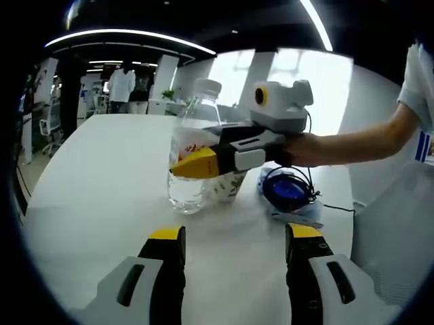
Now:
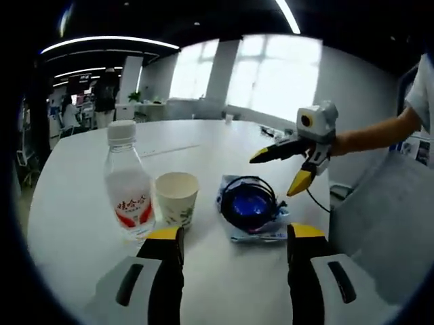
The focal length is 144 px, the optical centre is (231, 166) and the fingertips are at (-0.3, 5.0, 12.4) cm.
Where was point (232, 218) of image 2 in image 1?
[272, 198]
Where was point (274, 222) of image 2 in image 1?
[310, 207]
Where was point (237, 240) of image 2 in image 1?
[277, 216]
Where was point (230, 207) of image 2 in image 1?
[270, 190]
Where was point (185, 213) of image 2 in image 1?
[236, 182]
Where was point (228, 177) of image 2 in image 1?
[267, 169]
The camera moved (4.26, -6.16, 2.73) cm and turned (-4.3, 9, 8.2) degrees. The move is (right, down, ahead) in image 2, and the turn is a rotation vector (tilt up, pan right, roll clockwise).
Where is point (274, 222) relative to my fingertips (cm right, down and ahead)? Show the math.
Same point in image 1: (310, 207)
Lens distortion: large, but it has little effect on this depth
Without the rotation = (310, 207) rotated by (4.3, -9, -8.2) degrees = (286, 184)
Disparity in y = 184 - 222 = -38 px
Pixels from centre = 184 - 166 = 18 px
Depth = (focal length · move down - pixels from centre · move ahead) / disparity = (144 · (-6.16) - 18 · 2.73) / (-38) = (-887.04 - 49.14) / (-38) = -936.18 / (-38) = 24.6 cm
Right of the camera ≈ 8.2 cm
Down from the camera ≈ 10.6 cm
Offset = (right, down, depth) - fingertips = (8.2, 10.6, 24.6) - (-0.3, 5.0, 12.4) = (8.5, 5.6, 12.2) cm
Would closing now pinch that exact spot? no
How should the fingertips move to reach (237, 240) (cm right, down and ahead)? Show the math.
Same point in image 1: (277, 216)
Lens distortion: too large to triangulate
Depth by eye ≈ 19.8 cm
Right of the camera ≈ 0.9 cm
Down from the camera ≈ 11.4 cm
Offset = (right, down, depth) - fingertips = (0.9, 11.4, 19.8) - (-0.3, 5.0, 12.4) = (1.2, 6.4, 7.4) cm
Would closing now pinch that exact spot? no
